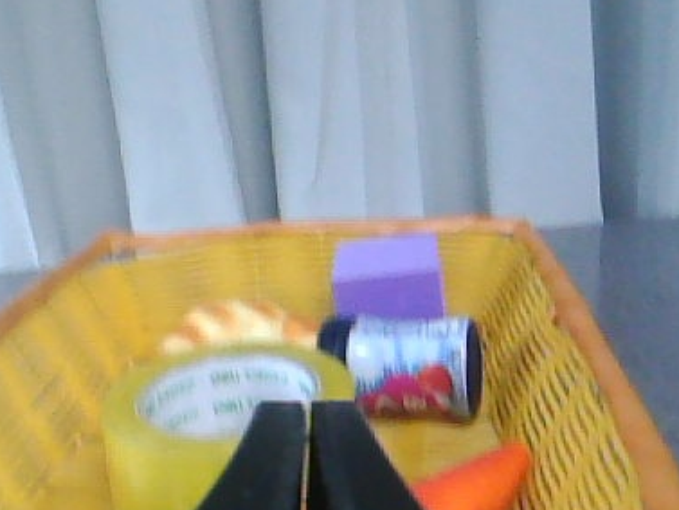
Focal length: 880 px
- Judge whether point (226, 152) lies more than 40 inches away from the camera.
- no
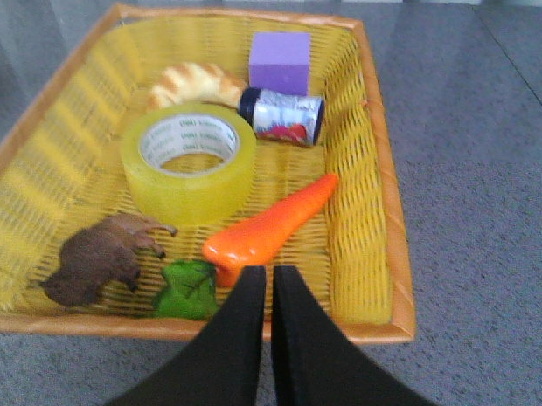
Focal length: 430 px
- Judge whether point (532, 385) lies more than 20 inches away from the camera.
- no
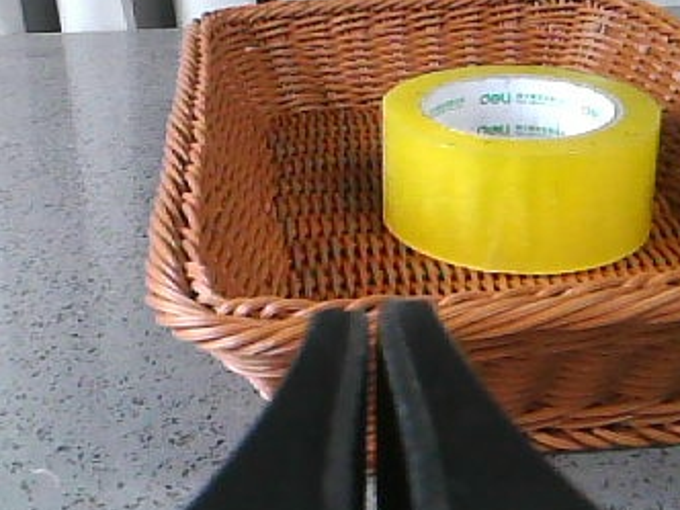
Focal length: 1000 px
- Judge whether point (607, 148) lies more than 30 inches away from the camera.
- no
